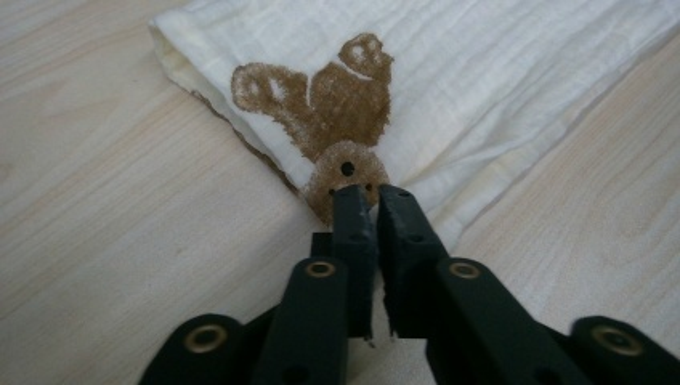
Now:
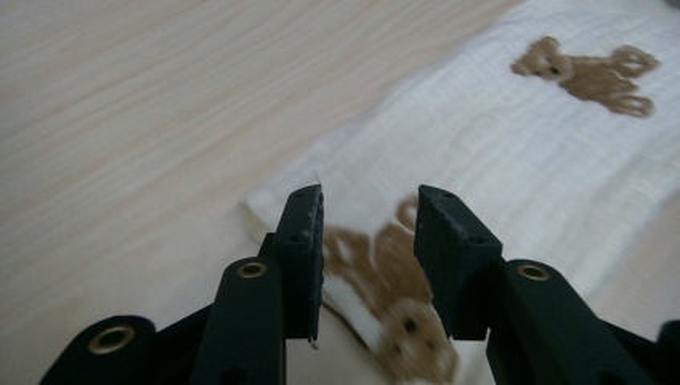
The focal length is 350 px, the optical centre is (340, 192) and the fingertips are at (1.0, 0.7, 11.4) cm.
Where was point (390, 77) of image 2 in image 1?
out of view
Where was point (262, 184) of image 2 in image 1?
[177, 6]
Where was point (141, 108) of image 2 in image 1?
out of view
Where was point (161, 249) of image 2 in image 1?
[63, 88]
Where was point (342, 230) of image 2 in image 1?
[275, 68]
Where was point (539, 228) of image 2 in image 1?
[501, 71]
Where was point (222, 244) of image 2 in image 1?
[136, 88]
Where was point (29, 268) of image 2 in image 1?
out of view
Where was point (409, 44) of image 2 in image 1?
out of view
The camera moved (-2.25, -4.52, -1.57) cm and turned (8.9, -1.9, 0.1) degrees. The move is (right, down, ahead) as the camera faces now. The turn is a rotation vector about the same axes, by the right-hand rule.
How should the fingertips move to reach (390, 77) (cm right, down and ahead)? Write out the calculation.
In image 1: out of view, so can't triangulate
Depth ≈ 21.2 cm
Right of the camera = (x − centre x) × depth / focal length = (390 − 340) × 21.2 / 350 = 3.0 cm
Down from the camera = (y − centre y) × depth / focal length = (77 − 192) × 21.2 / 350 = -7.0 cm
Offset = (right, down, depth) − fingertips = (3.0, -7.0, 21.2) − (1.0, 0.7, 11.4) = (2.0, -7.7, 9.8) cm
Between the fingers? no
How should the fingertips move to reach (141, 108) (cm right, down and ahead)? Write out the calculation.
In image 1: out of view, so can't triangulate
Depth ≈ 20.2 cm
Right of the camera = (x − centre x) × depth / focal length = (141 − 340) × 20.2 / 350 = -11.5 cm
Down from the camera = (y − centre y) × depth / focal length = (108 − 192) × 20.2 / 350 = -4.8 cm
Offset = (right, down, depth) − fingertips = (-11.5, -4.8, 20.2) − (1.0, 0.7, 11.4) = (-12.5, -5.5, 8.8) cm
Between the fingers? no
